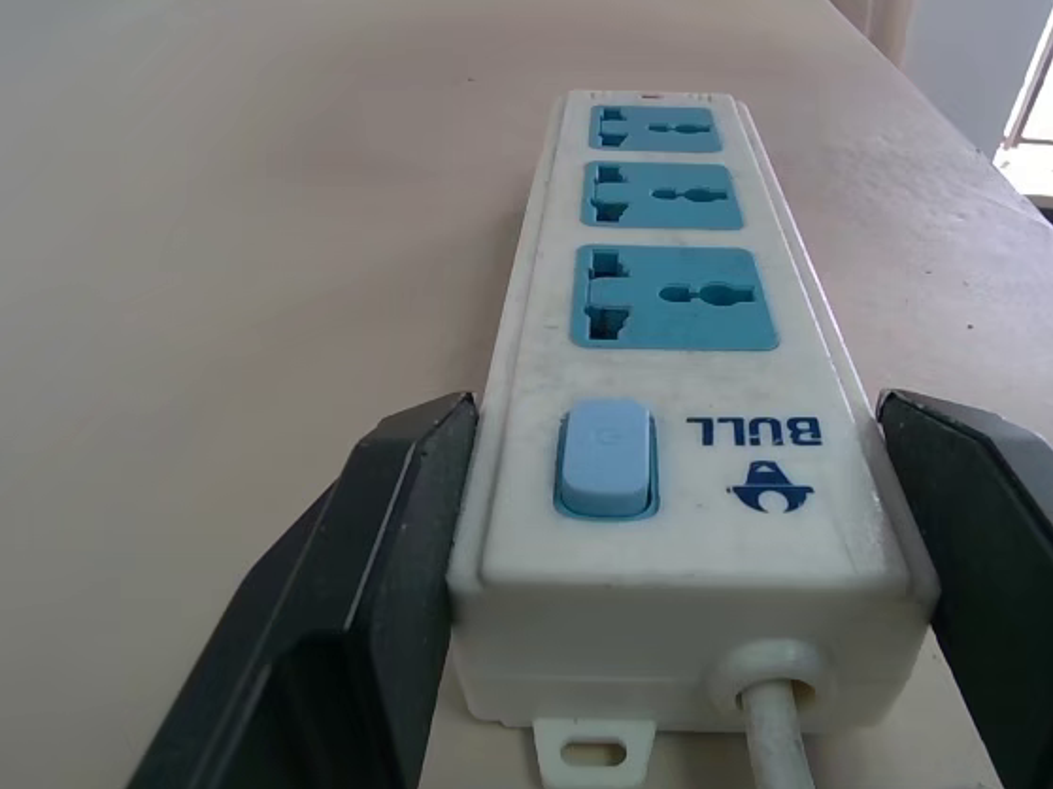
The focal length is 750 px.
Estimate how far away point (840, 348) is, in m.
0.118
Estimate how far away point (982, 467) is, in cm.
7.7
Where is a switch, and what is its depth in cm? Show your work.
Position in the image: (606, 467)
Endpoints: (561, 458), (653, 458)
Apparent size = 653 - 561 = 92 px
Real size ≈ 1.1 cm
Distance from the camera = focal length * real size / apparent size = 750 * 1.1 / 92 = 9.0 cm
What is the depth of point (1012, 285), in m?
0.208
